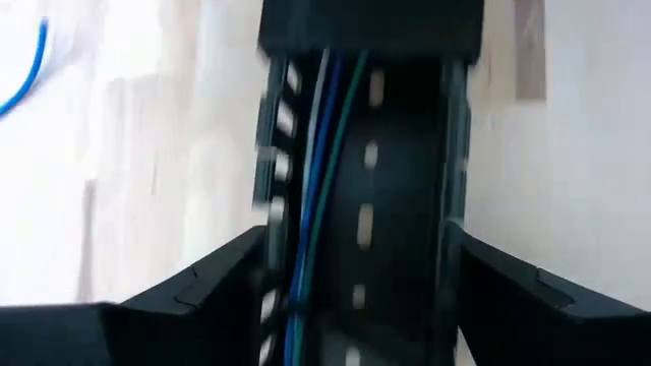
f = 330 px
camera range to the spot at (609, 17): 11.1 cm
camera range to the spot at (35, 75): 15.4 cm
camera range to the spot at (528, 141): 11.1 cm
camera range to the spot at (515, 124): 11.3 cm
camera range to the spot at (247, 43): 13.5 cm
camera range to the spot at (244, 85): 13.3 cm
